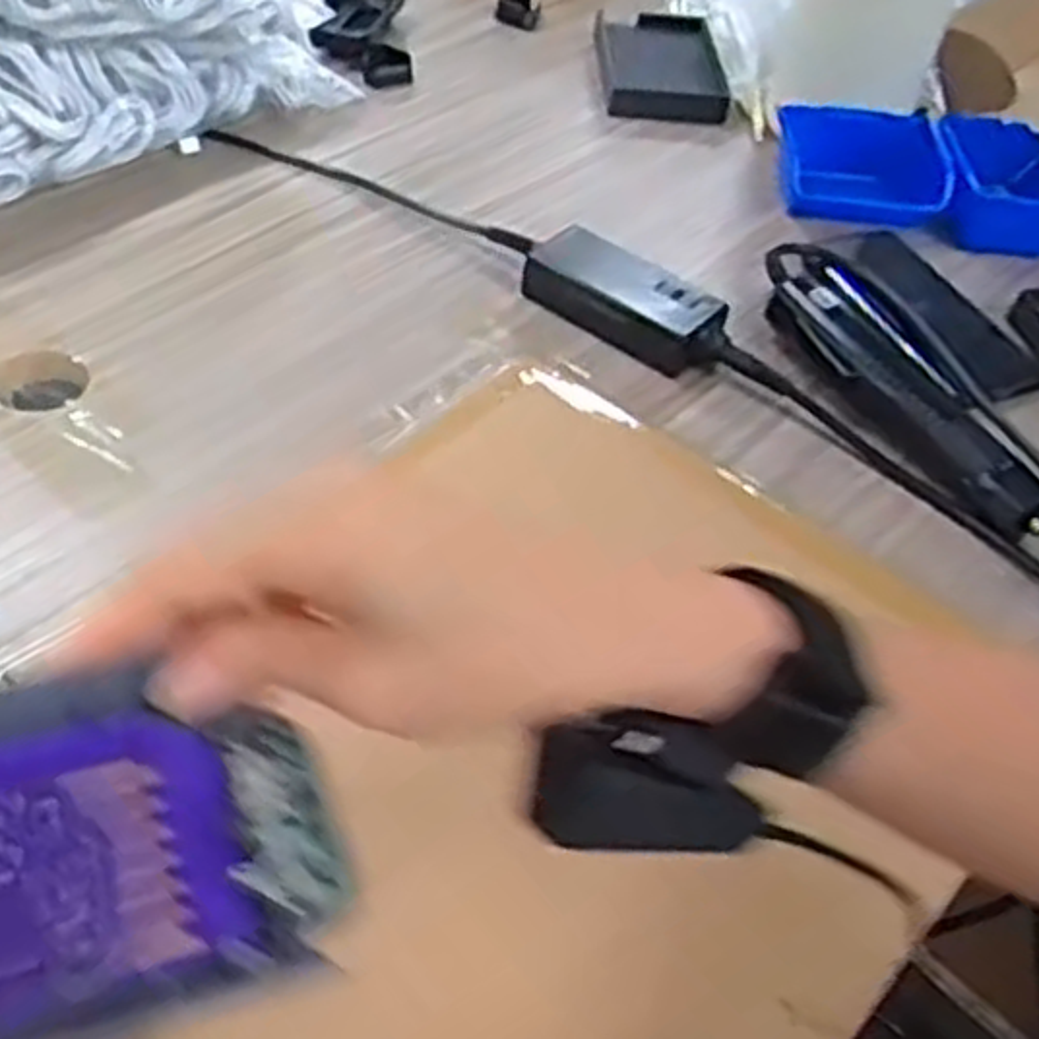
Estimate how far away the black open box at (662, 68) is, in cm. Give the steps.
Endpoints: (598, 73), (725, 74)
Real span ≈ 10.1 cm
Apparent span = sqrt((725 - 598)^2 + (74 - 73)^2) = 127 px
Focal length ≈ 1250 px
Distance = focal length * real span / apparent span = 1250 * 10.1 / 127 = 99.4 cm
